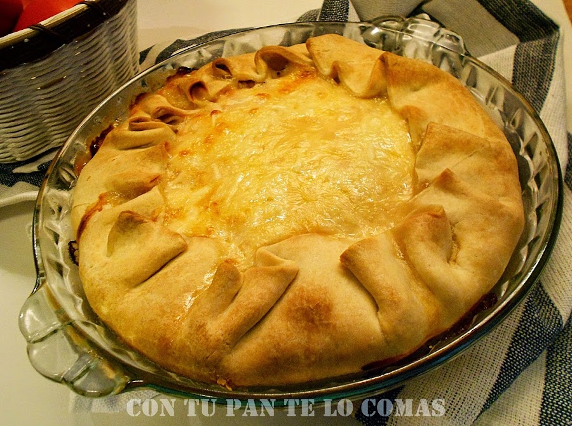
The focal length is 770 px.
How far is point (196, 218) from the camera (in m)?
0.410
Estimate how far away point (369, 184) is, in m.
0.406
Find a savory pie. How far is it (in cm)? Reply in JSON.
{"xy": [294, 215], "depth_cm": 39.5}
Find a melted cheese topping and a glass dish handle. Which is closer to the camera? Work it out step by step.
Melted cheese topping: at (288, 166), depth ≈ 41.9 cm
Glass dish handle: at (65, 348), depth ≈ 36.6 cm
Compare the depths: 36.6 < 41.9
Closer: glass dish handle
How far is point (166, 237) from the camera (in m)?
0.387
